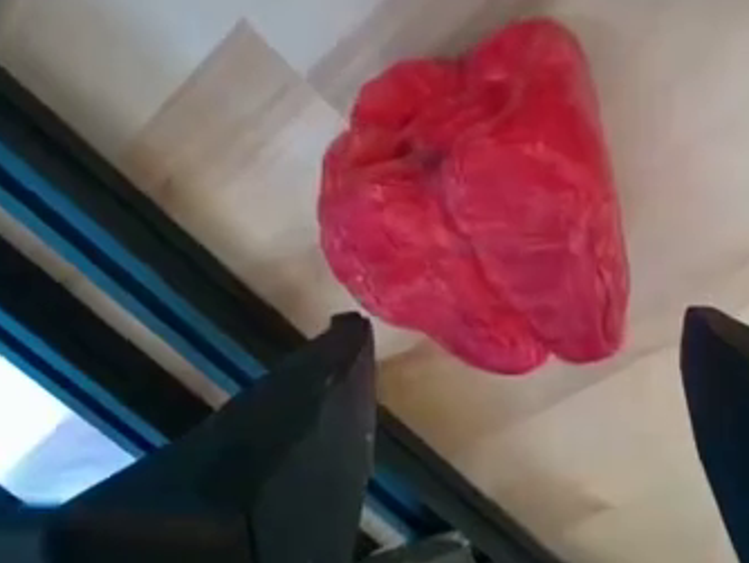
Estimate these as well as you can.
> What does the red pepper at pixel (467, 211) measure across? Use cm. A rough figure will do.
~5 cm
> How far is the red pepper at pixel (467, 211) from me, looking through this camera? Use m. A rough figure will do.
~0.12 m
